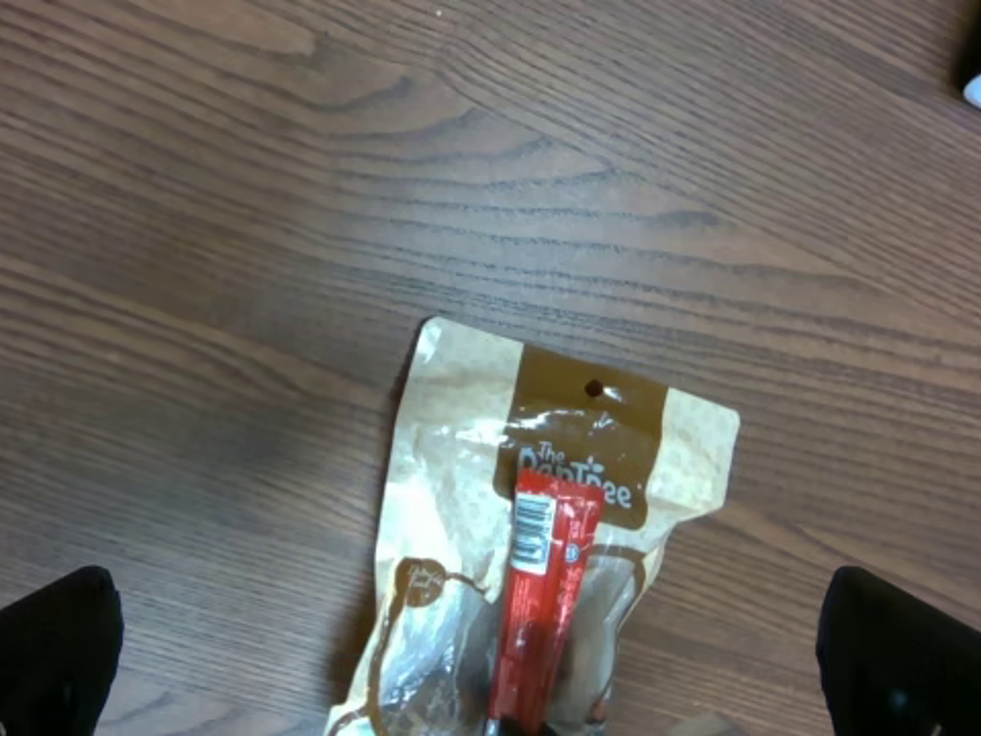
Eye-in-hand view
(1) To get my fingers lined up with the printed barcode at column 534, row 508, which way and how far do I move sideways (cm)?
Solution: Right by 3.1 cm
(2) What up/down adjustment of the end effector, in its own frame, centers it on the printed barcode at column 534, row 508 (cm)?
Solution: Down by 9.4 cm
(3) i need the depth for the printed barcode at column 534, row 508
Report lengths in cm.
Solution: 26.5 cm
